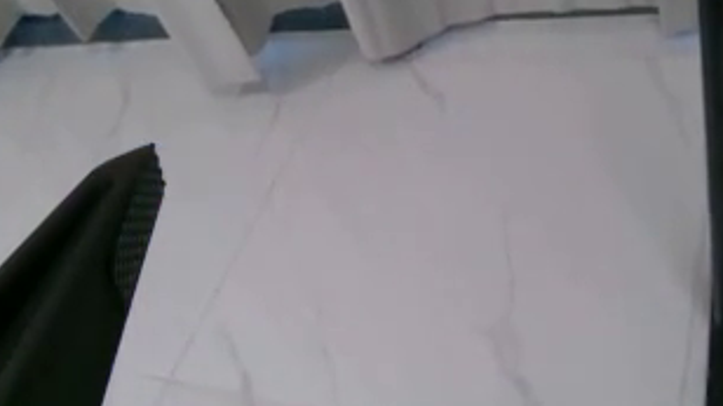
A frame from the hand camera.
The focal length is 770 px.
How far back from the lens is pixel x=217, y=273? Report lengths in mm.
1435 mm

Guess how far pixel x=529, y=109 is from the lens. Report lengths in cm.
144 cm

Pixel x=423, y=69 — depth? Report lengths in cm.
161 cm

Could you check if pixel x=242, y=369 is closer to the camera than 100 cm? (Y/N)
N

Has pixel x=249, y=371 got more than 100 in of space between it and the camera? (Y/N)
N

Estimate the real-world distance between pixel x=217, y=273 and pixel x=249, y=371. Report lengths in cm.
24 cm

